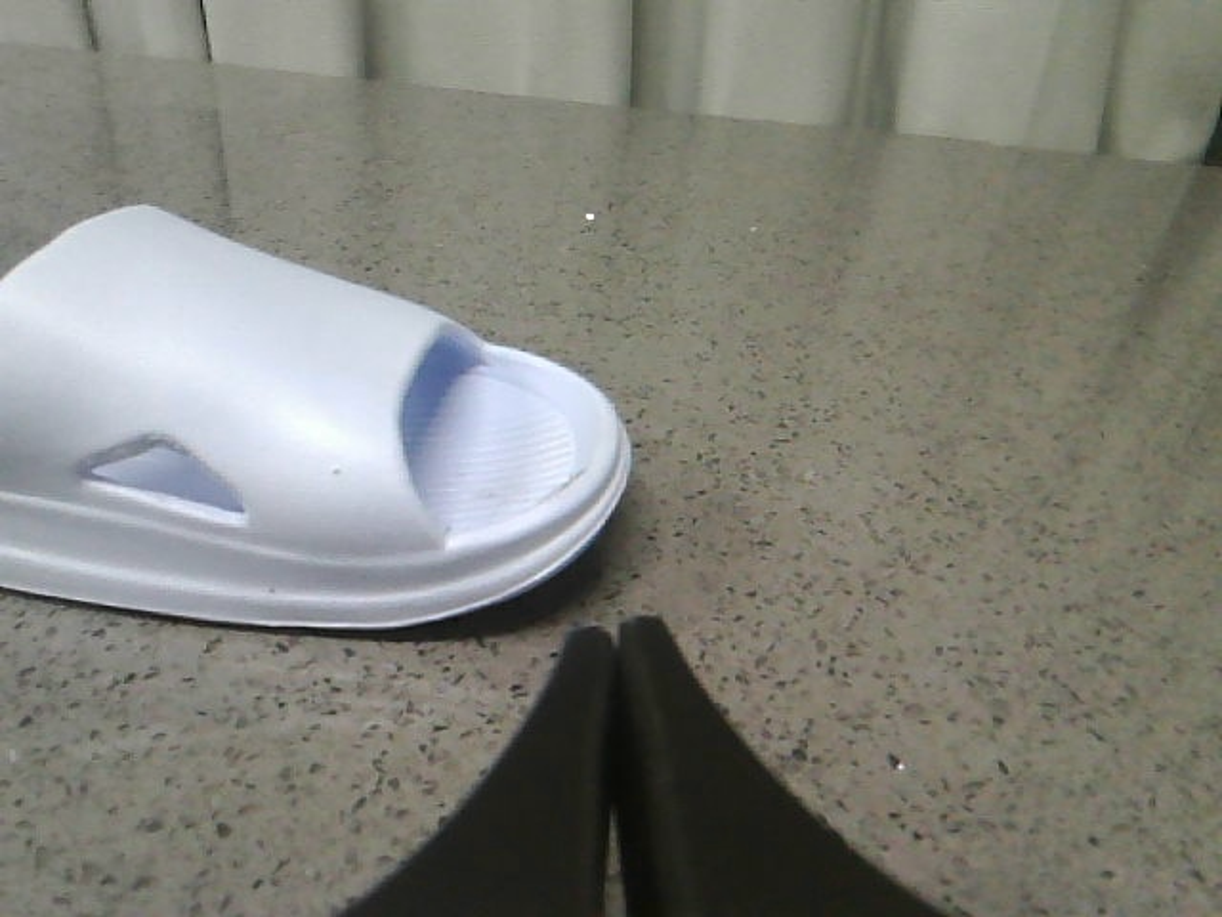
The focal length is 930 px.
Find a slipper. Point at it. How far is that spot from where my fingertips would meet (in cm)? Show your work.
Where the fingertips would meet: pixel (624, 692), depth ≈ 11.7 cm
Slipper: pixel (268, 459), depth ≈ 17.8 cm
Ahead = object depth − fingertip depth = 17.8 − 11.7 = 6.1 cm
Right of the fingertips ≈ -6.7 cm
Down from the fingertips ≈ -2.8 cm
Distance = √(ahead² + right² + down²) = √(6.1² + (-6.7)² + (-2.8)²) = 9.5 cm
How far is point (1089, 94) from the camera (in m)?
0.58
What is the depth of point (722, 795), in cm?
7.6
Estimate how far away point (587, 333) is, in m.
0.32
